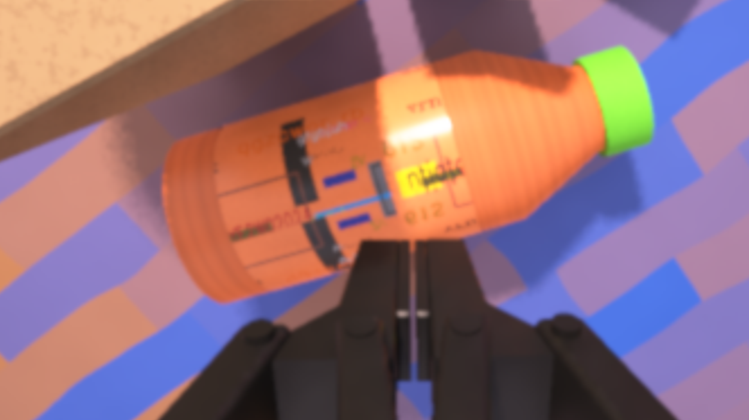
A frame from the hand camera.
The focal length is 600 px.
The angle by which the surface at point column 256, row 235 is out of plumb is 88°.
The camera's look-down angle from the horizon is 69°.
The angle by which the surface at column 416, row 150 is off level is 20°.
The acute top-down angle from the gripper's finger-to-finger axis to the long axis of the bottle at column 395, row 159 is 16°.
